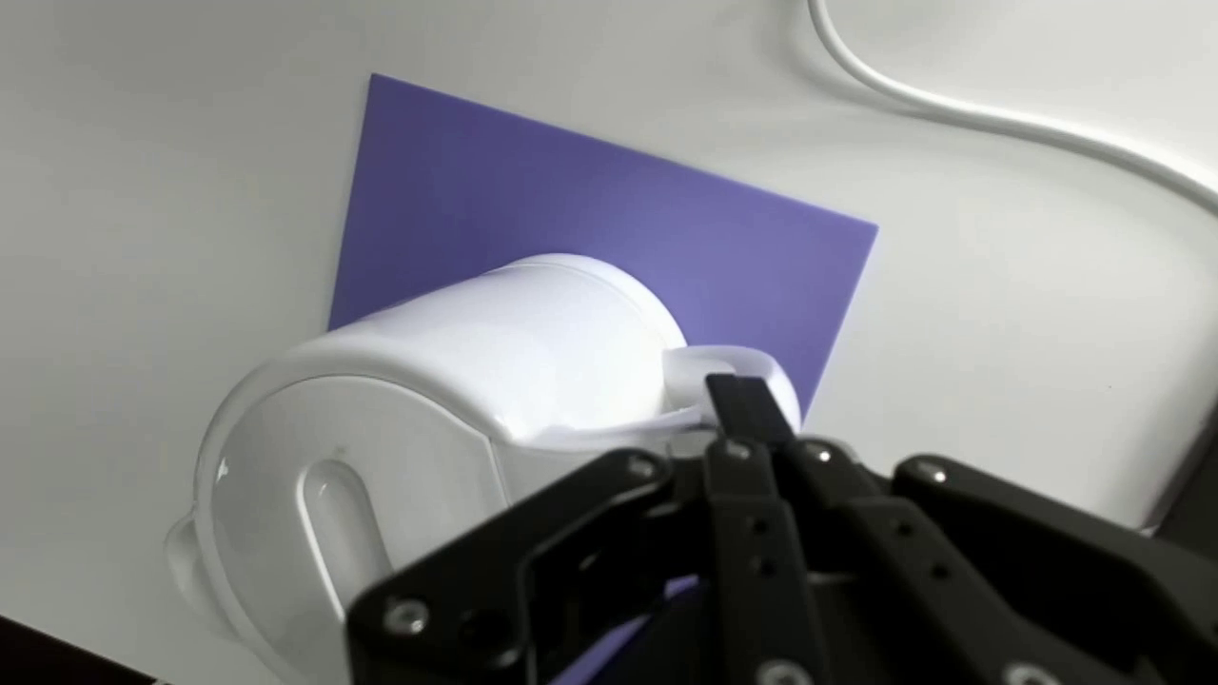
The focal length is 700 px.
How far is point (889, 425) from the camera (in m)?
0.33
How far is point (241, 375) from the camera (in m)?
0.42
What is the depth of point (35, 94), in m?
0.41
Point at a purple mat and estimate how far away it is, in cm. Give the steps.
Position in the image: (590, 181)
Opposite edges: (349, 201), (854, 289)
Apparent size = sqrt((854 - 349)^2 + (289 - 201)^2) = 513 px
Actual size: about 26.4 cm
Depth = focal length * actual size / apparent size = 700 * 26.4 / 513 = 36.0 cm
